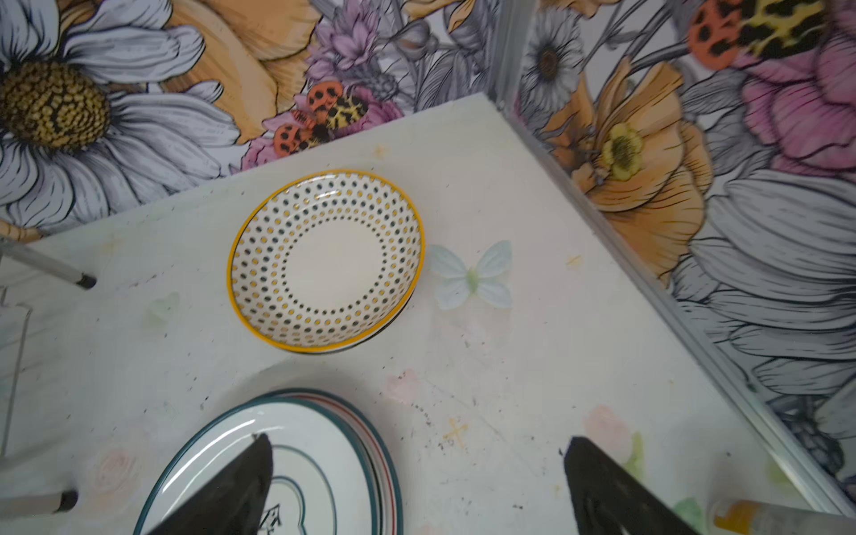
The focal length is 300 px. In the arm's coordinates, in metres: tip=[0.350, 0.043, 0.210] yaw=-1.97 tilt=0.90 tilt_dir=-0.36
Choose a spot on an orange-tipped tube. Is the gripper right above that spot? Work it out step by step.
Orange-tipped tube: at (759, 516)
Where the gripper would land: (429, 440)
Offset right in the picture ≈ 0.243 m
Offset up in the picture ≈ -0.048 m
Picture right, in the arm's axes = (cos(yaw), sin(yaw)) = (cos(-1.97), sin(-1.97)) = (-0.389, -0.921)
Picture up, in the arm's axes = (-sin(yaw), cos(yaw)) = (0.921, -0.389)
Move = offset right × picture right + offset up × picture up = 0.243 × (-0.389, -0.921) + (-0.048) × (0.921, -0.389) = (-0.139, -0.205) m
New position = tip + move = (0.350, 0.043) + (-0.139, -0.205) = (0.211, -0.162) m
Distance to move = √((-0.139)² + (-0.205)²) = 0.248 m
Lined up (within 0.02 m)? 0.248 ≥ 0.02, so no
